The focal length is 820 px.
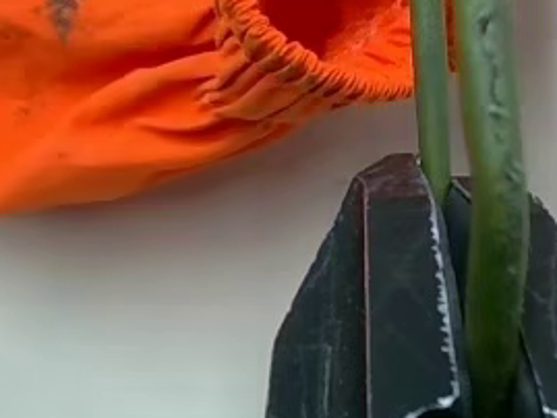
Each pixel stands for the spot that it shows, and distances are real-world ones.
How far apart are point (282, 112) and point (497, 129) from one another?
0.06m

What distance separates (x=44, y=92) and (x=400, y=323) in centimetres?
9.7

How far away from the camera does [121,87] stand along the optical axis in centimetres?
13.4

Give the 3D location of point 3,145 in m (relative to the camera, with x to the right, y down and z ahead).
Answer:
(-0.045, -0.011, 0.142)

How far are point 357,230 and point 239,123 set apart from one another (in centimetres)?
5.4

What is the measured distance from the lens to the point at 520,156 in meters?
0.06

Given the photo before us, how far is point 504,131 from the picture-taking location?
0.202 ft

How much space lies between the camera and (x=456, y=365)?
0.06 metres

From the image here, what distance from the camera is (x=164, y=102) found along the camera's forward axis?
13.1cm

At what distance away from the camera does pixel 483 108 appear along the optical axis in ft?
0.20

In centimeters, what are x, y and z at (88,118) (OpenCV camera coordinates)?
(-3.0, -1.5, 13.5)

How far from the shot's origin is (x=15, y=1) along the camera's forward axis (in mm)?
142

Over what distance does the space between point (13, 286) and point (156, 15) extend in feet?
0.20

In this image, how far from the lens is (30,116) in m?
0.14

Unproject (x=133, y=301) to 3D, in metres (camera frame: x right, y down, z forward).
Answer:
(-0.026, 0.017, 0.158)

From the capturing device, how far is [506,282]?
0.06 metres
